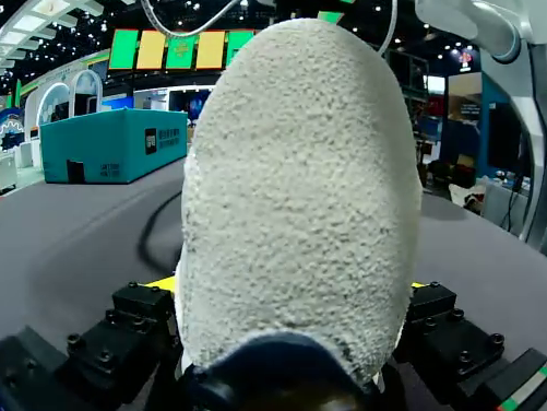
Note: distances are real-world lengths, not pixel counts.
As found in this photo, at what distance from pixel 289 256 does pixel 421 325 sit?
0.05 m

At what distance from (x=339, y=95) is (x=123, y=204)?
1.077 feet

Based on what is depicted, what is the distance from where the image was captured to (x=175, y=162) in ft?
1.96

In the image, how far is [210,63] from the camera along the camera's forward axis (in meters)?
4.40

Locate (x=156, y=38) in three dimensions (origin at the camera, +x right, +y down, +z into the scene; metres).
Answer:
(-2.831, -3.758, 3.810)

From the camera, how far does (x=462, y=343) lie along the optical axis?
1.61 inches

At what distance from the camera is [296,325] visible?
0.05m

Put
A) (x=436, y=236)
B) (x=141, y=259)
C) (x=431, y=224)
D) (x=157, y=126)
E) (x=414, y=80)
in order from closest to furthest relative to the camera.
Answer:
(x=141, y=259) < (x=436, y=236) < (x=431, y=224) < (x=157, y=126) < (x=414, y=80)

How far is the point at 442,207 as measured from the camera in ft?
1.04

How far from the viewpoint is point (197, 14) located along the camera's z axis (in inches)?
149.58

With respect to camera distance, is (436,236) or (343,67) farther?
(436,236)

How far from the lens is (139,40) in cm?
364.4

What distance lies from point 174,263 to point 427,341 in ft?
0.58

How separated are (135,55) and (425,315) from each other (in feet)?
19.78

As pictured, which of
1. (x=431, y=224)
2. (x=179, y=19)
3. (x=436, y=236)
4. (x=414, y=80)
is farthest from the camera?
(x=179, y=19)

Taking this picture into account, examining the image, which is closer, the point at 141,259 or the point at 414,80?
the point at 141,259

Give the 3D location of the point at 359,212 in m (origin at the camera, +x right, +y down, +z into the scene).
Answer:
(0.020, 0.002, 0.051)

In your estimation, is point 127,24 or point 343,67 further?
point 127,24

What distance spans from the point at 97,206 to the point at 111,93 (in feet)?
18.98

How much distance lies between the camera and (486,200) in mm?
765

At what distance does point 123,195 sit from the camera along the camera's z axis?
1.047ft

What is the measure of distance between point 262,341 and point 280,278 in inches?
0.65

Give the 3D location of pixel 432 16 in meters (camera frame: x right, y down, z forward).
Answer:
(0.301, -0.362, 0.249)
